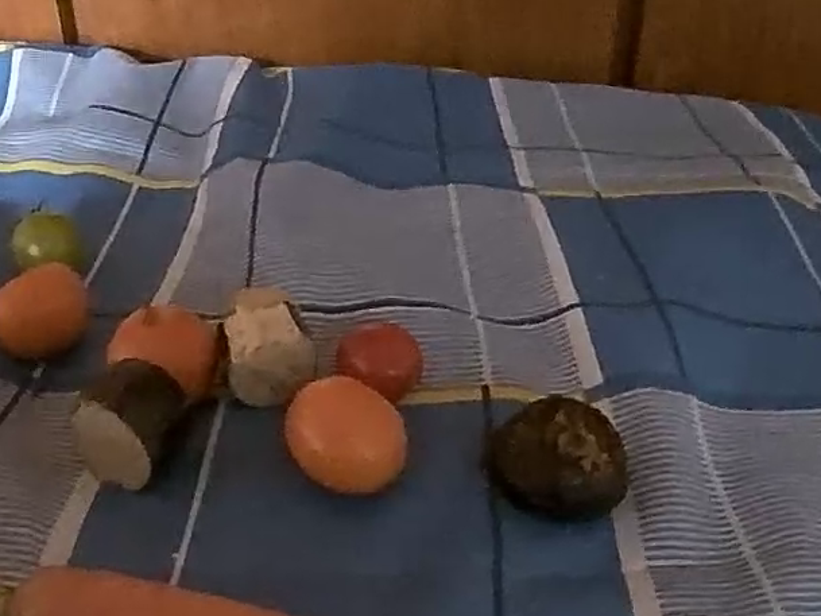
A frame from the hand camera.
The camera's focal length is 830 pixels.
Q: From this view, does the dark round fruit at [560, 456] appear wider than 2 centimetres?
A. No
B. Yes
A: B
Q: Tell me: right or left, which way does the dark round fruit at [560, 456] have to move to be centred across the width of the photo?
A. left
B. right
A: A
